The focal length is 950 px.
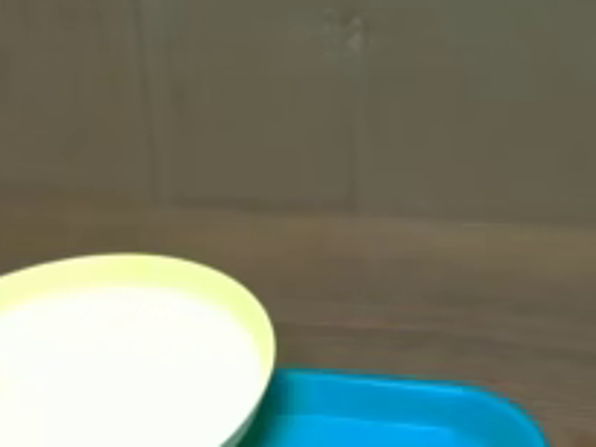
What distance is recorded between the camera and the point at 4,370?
18.34 inches

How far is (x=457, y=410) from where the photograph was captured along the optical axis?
0.407m

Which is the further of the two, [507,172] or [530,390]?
[507,172]

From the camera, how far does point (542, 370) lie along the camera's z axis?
0.458 m

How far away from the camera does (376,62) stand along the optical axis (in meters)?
0.621

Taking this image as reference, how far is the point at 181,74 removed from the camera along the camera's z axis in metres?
0.669

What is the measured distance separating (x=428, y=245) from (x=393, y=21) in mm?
146

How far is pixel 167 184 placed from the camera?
705 millimetres

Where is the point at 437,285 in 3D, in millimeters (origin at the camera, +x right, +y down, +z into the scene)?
(83, 37, 550)

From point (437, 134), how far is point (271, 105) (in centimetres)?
11.6

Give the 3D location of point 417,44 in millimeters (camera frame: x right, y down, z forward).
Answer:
(78, -115, 608)

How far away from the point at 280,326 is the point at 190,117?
21.9 centimetres

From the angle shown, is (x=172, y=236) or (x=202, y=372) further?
(x=172, y=236)

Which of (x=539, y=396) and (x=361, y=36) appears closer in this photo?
(x=539, y=396)

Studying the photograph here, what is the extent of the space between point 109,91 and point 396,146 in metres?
0.211

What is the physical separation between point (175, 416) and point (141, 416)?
1.7 centimetres

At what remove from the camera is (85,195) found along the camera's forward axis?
0.721 metres

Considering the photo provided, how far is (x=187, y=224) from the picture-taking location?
2.168ft

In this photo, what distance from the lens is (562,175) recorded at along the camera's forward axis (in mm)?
608

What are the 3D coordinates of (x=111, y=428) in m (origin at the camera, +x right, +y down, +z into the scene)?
(-0.080, 0.091, 0.426)

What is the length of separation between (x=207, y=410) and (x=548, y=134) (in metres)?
0.305
